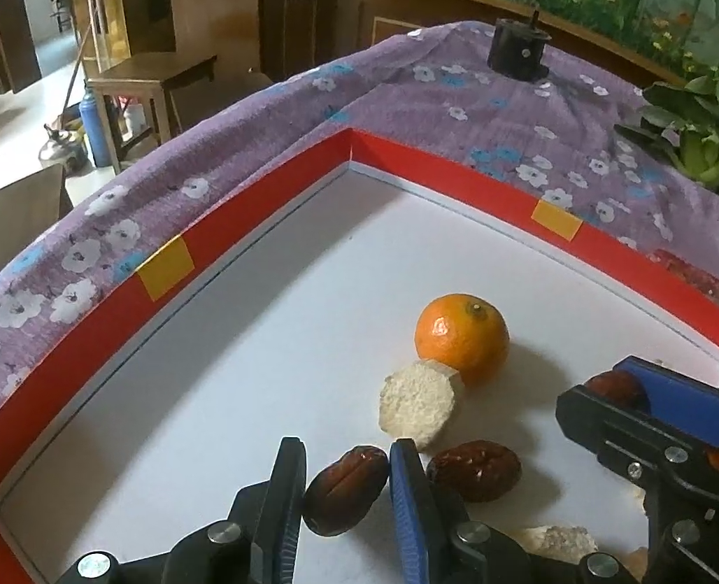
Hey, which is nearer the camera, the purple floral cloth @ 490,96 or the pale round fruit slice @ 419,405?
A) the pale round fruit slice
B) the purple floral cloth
A
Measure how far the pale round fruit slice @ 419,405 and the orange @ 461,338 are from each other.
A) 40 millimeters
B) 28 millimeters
B
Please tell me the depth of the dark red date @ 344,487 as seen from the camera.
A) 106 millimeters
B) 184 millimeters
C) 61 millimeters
A
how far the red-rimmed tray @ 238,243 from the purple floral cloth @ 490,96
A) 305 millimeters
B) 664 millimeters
A
